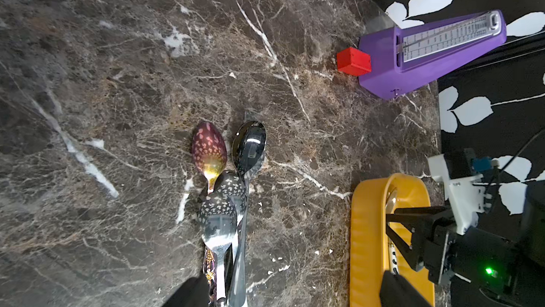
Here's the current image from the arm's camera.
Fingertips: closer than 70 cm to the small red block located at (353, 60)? Yep.
